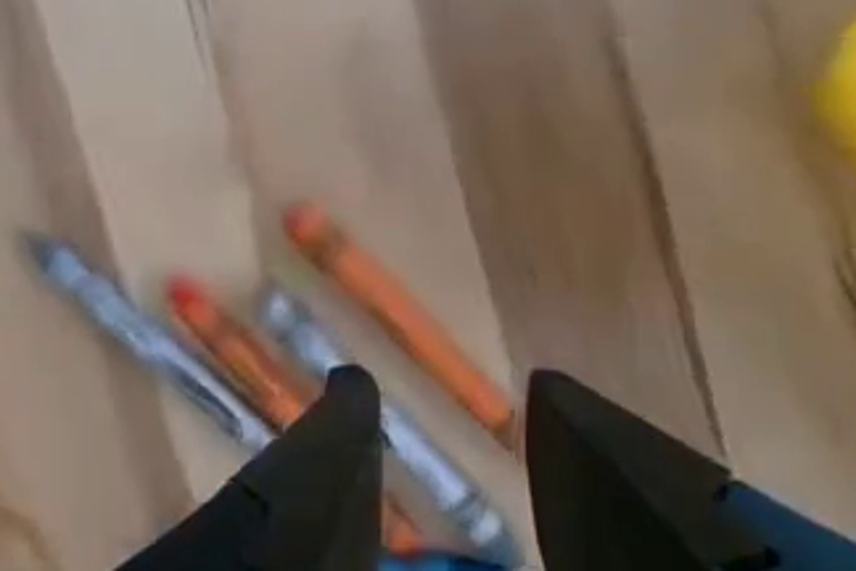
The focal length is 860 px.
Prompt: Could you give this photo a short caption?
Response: Gripper above scattered crayons

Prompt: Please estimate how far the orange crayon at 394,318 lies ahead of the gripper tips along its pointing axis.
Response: Approximately 8.8 centimetres

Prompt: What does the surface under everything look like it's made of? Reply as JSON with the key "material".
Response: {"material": "wood"}

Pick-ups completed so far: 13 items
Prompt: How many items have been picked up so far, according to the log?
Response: 13 items

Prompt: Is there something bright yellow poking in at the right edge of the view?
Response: Yes, near the top right.

